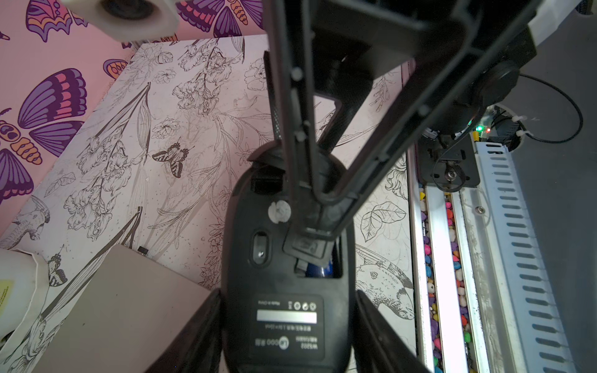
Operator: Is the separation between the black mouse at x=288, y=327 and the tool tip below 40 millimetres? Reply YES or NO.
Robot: YES
